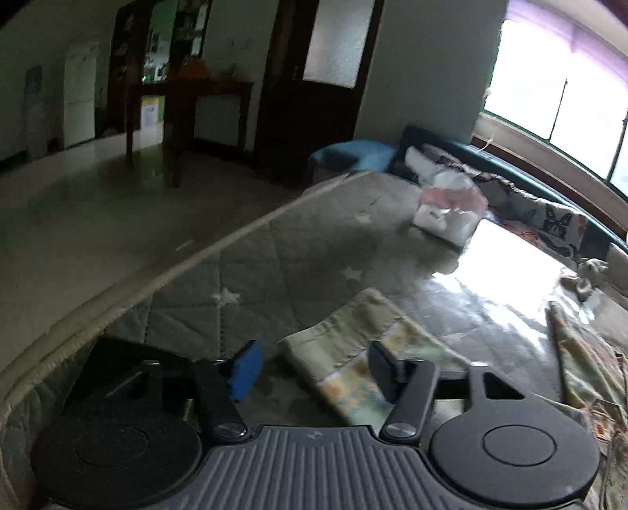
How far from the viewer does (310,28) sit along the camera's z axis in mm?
1776

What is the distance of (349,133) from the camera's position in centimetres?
192.2

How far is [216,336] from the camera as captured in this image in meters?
0.18

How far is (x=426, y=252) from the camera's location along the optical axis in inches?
12.85

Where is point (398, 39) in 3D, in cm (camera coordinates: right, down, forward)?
(53.0, -153.3, 136.7)

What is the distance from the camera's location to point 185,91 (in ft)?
5.33

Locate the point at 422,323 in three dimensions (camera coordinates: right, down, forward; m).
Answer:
(0.086, 0.040, 0.226)

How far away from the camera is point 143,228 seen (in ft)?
4.86

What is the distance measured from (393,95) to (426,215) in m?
1.69

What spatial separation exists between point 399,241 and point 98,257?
153.8 cm

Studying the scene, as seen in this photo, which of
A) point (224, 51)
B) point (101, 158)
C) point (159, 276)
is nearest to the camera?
point (159, 276)

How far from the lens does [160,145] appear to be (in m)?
2.80

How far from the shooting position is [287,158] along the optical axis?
2362 millimetres

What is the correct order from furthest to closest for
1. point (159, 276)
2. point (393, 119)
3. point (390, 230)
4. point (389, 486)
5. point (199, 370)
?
1. point (393, 119)
2. point (390, 230)
3. point (159, 276)
4. point (199, 370)
5. point (389, 486)

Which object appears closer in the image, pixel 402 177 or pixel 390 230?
pixel 390 230

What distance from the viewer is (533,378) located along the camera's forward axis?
0.633 feet

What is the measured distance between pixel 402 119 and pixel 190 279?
73.77 inches

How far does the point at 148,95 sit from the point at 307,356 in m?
2.40

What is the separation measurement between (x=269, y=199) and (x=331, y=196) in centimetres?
163.6

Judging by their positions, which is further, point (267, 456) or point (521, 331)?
point (521, 331)

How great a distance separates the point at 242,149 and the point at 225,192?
63.8 centimetres

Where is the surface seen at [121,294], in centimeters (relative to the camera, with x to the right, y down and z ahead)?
(-15.5, 1.5, 19.3)

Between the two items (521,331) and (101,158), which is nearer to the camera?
(521,331)
